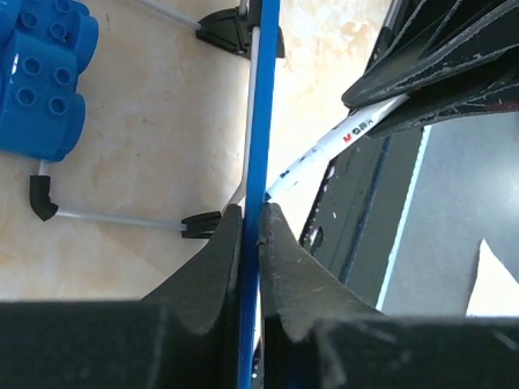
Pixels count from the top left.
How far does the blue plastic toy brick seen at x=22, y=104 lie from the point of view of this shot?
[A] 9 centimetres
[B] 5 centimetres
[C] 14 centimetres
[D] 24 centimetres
D
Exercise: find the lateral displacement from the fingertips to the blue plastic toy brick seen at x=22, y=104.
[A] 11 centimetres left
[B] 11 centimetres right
A
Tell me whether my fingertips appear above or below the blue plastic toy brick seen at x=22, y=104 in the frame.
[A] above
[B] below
B
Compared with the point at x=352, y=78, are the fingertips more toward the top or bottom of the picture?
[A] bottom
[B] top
A
